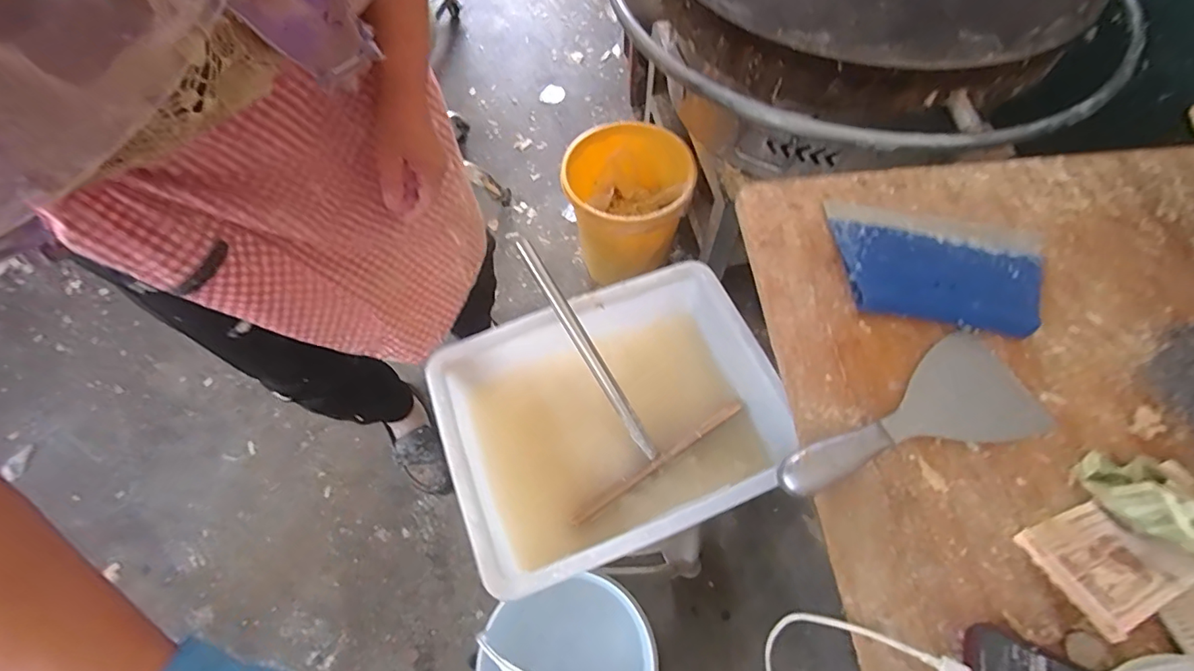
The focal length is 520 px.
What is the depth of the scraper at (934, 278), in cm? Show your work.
Edge pixels: (835, 246), (1042, 282)
True span ≈ 18.8 cm
Span in pixels = √((1042 - 835)² + (282 - 246)²) = 210 px
Distance = focal length × true span / span in pixels = 520 × 18.8 / 210 = 46.6 cm
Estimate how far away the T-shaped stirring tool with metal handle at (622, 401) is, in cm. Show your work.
Edge pixels: (519, 236), (579, 526)
True span ≈ 34.2 cm
Span in pixels = √((579 - 519)² + (526 - 236)²) = 296 px
Distance = focal length × true span / span in pixels = 520 × 34.2 / 296 = 60.1 cm
